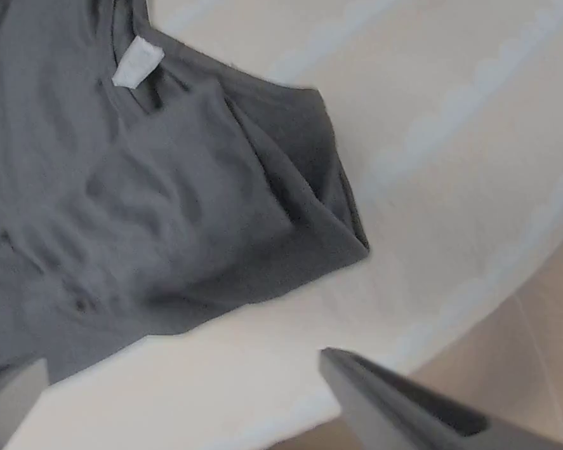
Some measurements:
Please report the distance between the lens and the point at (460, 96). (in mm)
170 mm

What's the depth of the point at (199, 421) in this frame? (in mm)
152 mm

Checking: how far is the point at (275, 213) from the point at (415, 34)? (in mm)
134 mm

